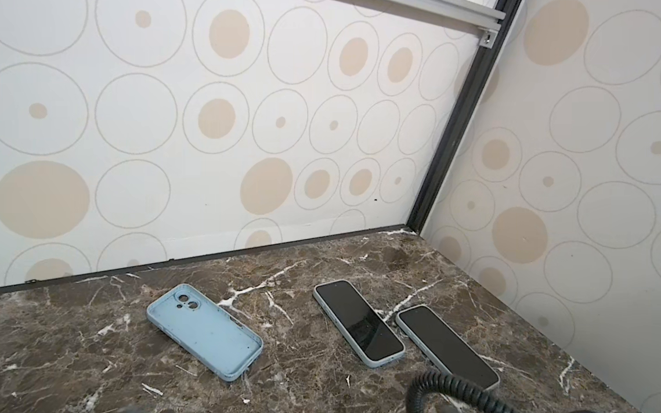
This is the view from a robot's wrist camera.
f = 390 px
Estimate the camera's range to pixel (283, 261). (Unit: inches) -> 26.2 inches.
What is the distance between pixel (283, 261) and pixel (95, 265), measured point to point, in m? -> 0.293 metres.
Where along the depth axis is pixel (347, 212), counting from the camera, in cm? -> 83.7 centimetres.
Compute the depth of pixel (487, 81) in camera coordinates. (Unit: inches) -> 33.2 inches.
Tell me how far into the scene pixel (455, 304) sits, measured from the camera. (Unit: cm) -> 71.1 centimetres.
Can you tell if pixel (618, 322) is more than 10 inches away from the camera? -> Yes.
